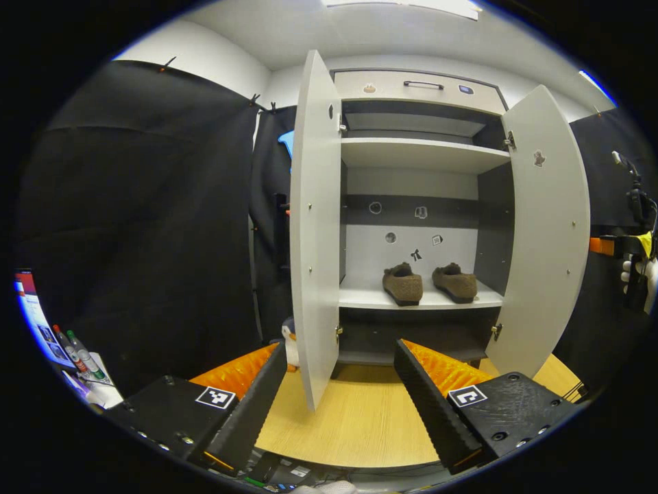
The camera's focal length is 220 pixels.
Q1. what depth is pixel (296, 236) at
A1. ~0.258 meters.

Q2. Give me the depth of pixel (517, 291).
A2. ~0.346 meters.

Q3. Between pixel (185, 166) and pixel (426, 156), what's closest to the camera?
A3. Pixel (426, 156).

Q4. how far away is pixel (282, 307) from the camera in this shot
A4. ~1.110 meters.

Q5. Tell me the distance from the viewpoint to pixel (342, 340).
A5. ~0.598 meters.

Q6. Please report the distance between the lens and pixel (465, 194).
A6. ~0.641 meters.

